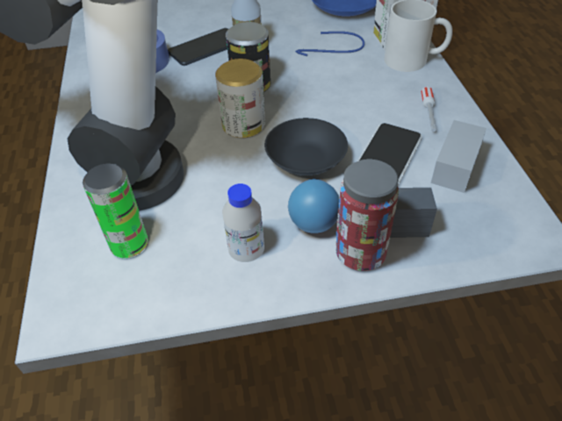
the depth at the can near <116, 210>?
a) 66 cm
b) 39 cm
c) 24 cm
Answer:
a
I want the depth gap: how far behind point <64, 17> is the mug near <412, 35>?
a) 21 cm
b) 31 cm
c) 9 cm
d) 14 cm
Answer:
b
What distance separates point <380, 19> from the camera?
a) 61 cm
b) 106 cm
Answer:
b
